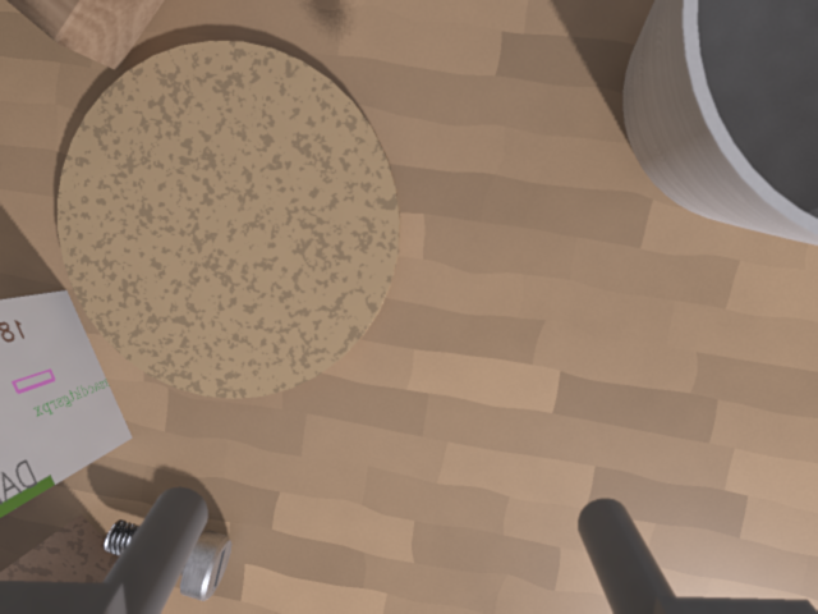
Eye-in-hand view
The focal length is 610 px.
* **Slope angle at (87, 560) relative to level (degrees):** 90
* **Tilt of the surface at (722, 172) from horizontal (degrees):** 86
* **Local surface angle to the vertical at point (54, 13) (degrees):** 90
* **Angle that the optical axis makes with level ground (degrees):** 81
